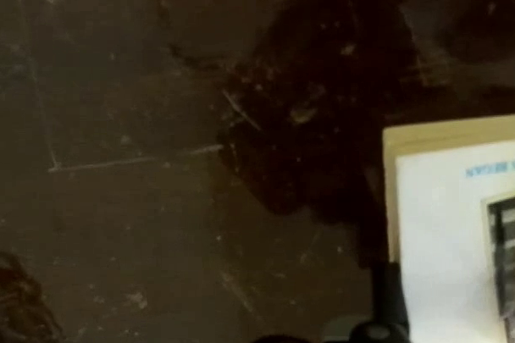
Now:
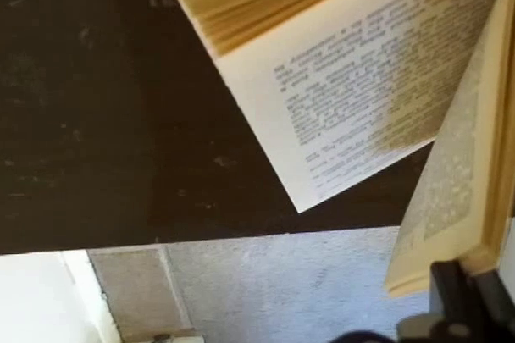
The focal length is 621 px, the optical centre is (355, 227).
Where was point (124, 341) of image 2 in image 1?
out of view
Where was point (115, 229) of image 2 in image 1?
out of view
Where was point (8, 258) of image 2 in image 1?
out of view
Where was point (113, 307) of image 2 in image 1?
out of view
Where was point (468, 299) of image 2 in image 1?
on the gripper
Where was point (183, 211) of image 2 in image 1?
out of view
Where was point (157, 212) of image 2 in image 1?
out of view
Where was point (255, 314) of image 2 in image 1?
out of view
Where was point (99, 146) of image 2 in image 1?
out of view
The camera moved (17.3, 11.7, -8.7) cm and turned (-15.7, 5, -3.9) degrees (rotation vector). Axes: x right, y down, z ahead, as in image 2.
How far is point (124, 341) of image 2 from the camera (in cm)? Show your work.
Same point in image 1: out of view, so can't triangulate
Depth by eye ≈ 166.7 cm
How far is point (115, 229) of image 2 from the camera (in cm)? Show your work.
Same point in image 1: out of view, so can't triangulate
Depth by eye ≈ 41.0 cm
